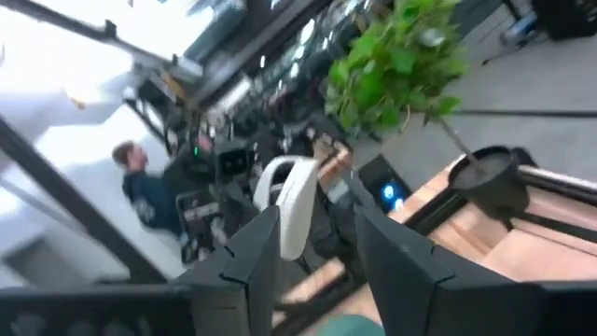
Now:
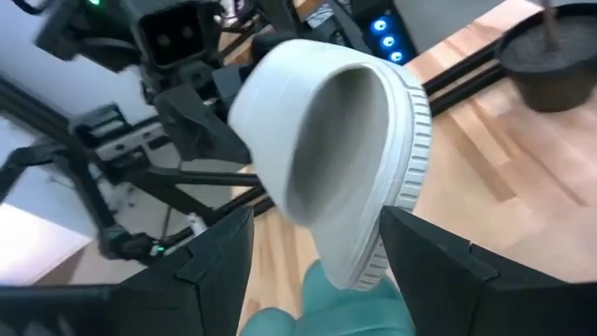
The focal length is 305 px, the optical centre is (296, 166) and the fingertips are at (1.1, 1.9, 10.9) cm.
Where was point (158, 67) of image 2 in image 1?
[223, 177]
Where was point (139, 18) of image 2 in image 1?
[218, 154]
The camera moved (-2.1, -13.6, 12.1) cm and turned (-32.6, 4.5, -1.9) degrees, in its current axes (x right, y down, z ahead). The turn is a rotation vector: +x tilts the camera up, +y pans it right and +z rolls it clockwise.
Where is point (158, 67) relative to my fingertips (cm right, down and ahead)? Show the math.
Same point in image 1: (223, 177)
Lens distortion: small
With the camera's turn undone = (223, 177) rotated by (32.6, -4.5, 1.9) degrees = (185, -20)
Shift in y = -20 - 67 = -87 px
Pixels from centre = -20 - 166 = -186 px
Depth = (focal length * move down - pixels from centre * move ahead) / shift = (305 * (-13.6) - (-186) * 12.1) / (-87) = (-4148 - (-2250.6)) / (-87) = -1897.4 / (-87) = 21.8 cm
Right of the camera = (x - centre x) * depth / focal length = (158 - 296) * 21.8 / 305 = -9.9 cm
Down from the camera = (y - centre y) * depth / focal length = (67 - 166) * 21.8 / 305 = -7.1 cm
From the fingertips = (right, down, depth) - fingertips = (-9.9, -7.1, 21.8) - (1.1, 1.9, 10.9) = (-11.0, -9.0, 10.9) cm
Would closing now pinch that exact spot? no
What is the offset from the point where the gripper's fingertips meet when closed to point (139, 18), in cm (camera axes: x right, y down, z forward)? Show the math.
Same point in image 1: (218, 154)
Lens distortion: small
With the camera's turn undone = (218, 154) rotated by (32.6, -4.5, 1.9) degrees = (174, -54)
Shift in y = -54 - 18 = -72 px
Pixels from centre = -54 - 166 = -220 px
Depth = (focal length * move down - pixels from centre * move ahead) / shift = (305 * (-13.6) - (-220) * 12.1) / (-72) = (-4148 - (-2662)) / (-72) = -1486 / (-72) = 20.6 cm
Right of the camera ≈ -10.7 cm
Down from the camera ≈ -10.2 cm
From the fingertips = (right, down, depth) - fingertips = (-10.7, -10.2, 20.6) - (1.1, 1.9, 10.9) = (-11.8, -12.1, 9.7) cm
Would closing now pinch that exact spot? no
